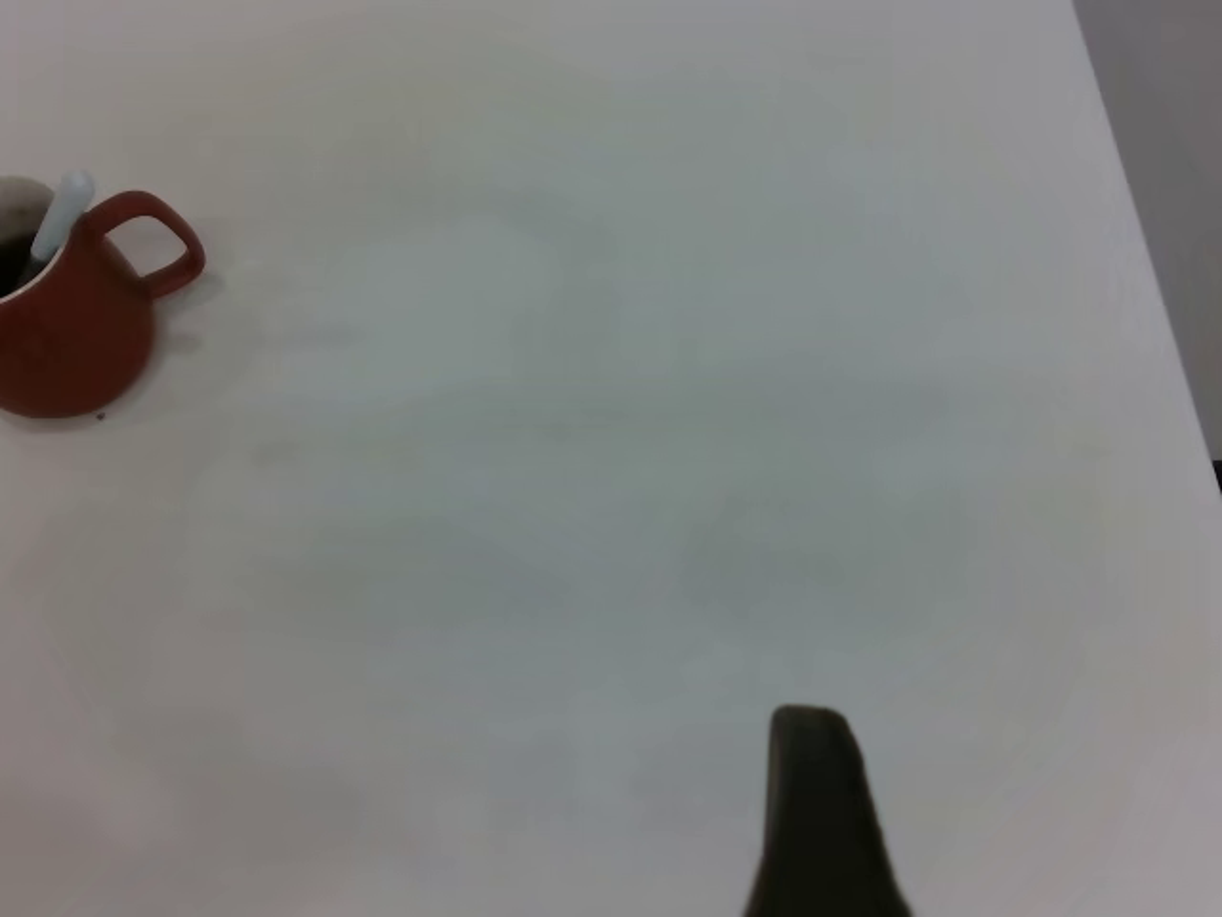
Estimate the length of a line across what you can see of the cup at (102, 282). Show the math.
Physical size ≈ 12.1 cm
Edges: (32, 417), (149, 194)
Apparent size = √((149 - 32)² + (417 - 194)²) = 252 px
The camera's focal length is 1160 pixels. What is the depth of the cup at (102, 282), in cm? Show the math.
Depth = focal length · physical size / apparent size = 1160 · 12.1 / 252 = 55.7 cm
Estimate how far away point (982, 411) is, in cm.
55.8
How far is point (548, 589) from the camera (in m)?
0.521
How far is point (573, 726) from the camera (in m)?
0.490
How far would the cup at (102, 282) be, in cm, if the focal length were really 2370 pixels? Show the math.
Depth = focal length · physical size / apparent size = 2370 · 12.1 / 252 = 113.8 cm
